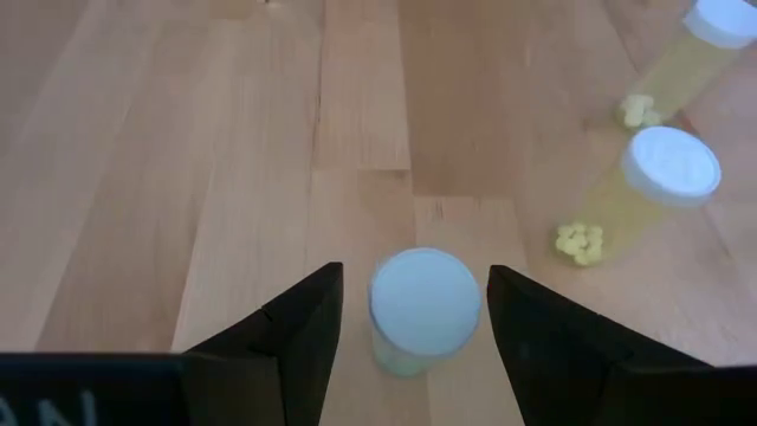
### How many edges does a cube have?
Twelve edges

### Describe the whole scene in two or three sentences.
A light wooden surface made of joined strips fills the view, and a black gripper reaches in from the bottom edge around an upright bottle with a white cap. To the upper right are two yellowish see-through containers with white caps, each with small pale yellow pieces visible at the bottom.

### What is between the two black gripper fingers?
An upright bottle with a white cap is between the gripper fingers.

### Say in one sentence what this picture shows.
A black gripper is positioned around a white-capped bottle on a wooden surface, with two more capped containers at the right.

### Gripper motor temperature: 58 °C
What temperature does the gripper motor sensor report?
The gripper motor sensor reports 58 °C.

### width of the white cap at (424, 305)?
It's about 2.6 cm across.

